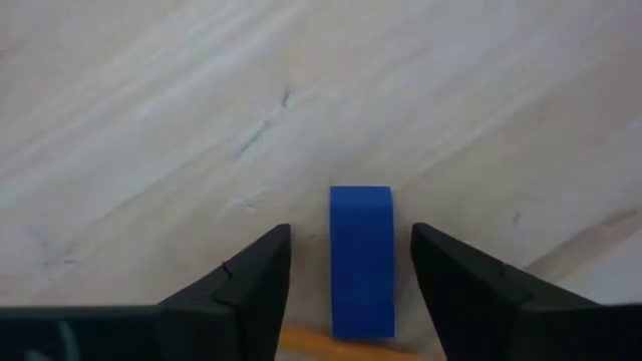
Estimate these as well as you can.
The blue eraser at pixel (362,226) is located 0.3 in from the end effector's fingertips.
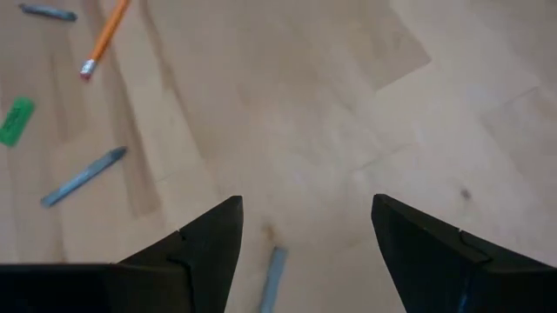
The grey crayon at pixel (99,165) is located 8.4 in from the end effector's fingertips.
